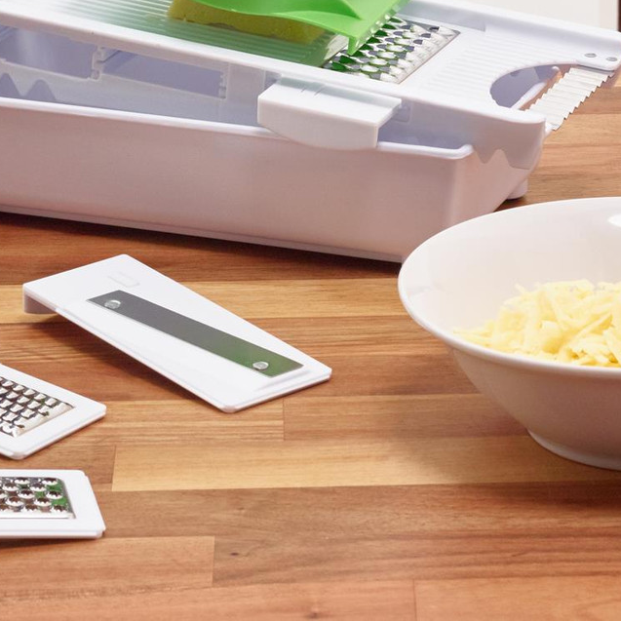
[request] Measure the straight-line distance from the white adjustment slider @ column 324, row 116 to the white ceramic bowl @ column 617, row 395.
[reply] About 20.9 cm.
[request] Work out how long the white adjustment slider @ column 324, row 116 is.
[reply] About 5.2 cm.
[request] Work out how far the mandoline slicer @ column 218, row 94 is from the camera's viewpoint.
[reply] About 112.5 cm.
